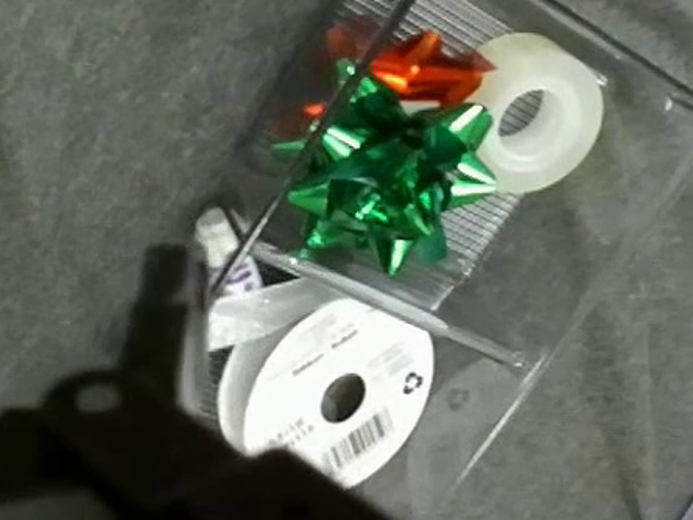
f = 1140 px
Q1. The spot at pixel (438, 270) vs the spot at pixel (463, 156), which is nearer the lens?
1. the spot at pixel (438, 270)
2. the spot at pixel (463, 156)
A1. 2.

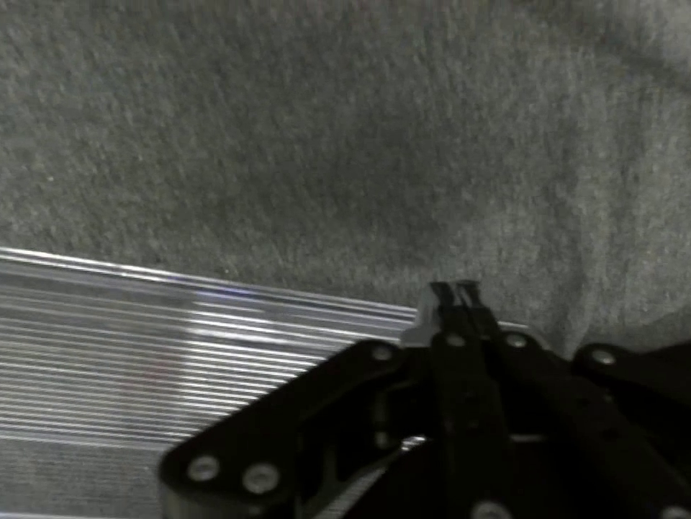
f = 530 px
Q2. The spot at pixel (249, 304) vs the spot at pixel (361, 346), which is nearer the lens?
1. the spot at pixel (249, 304)
2. the spot at pixel (361, 346)
A2. 2.

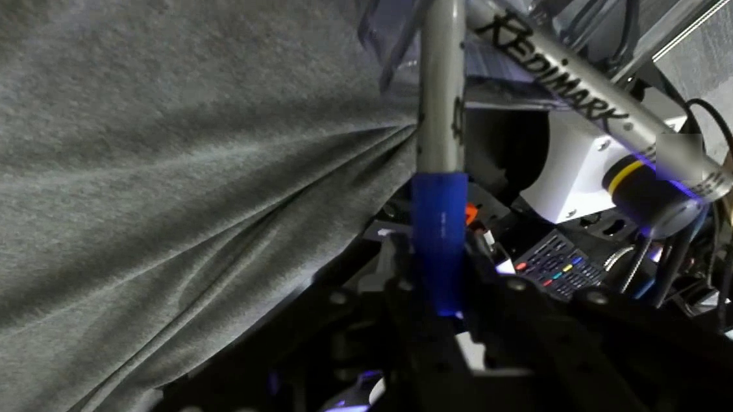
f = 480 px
Q3. The blue marker seen at (441, 95) vs the spot at pixel (559, 309), which is nearer the lens?
1. the blue marker seen at (441, 95)
2. the spot at pixel (559, 309)
A3. 2.

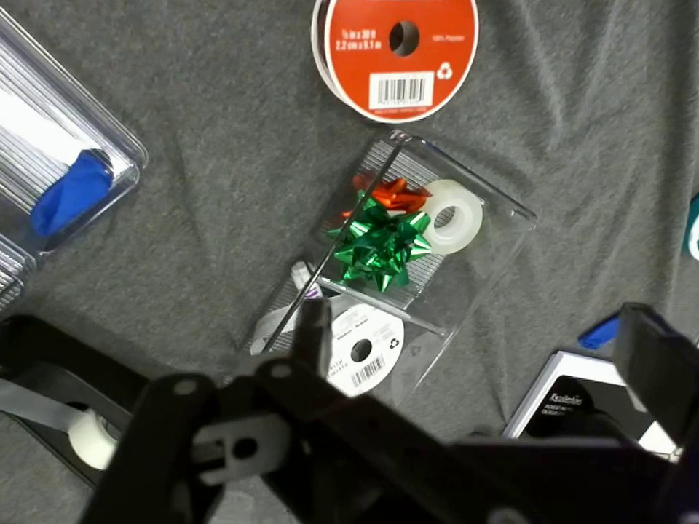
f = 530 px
Q4. The spot at pixel (87, 148) vs the spot at pixel (399, 362), which is nearer the lens?
1. the spot at pixel (87, 148)
2. the spot at pixel (399, 362)
A4. 1.

